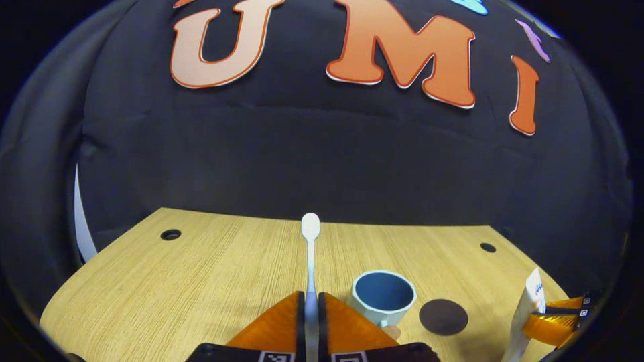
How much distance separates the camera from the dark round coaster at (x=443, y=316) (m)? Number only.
0.246

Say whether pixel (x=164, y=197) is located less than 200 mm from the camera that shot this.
No.

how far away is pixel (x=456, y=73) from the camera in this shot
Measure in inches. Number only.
16.2

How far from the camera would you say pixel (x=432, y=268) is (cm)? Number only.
38.9

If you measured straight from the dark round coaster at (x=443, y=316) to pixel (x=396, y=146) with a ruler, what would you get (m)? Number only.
0.431

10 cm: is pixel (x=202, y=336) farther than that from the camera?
Yes.

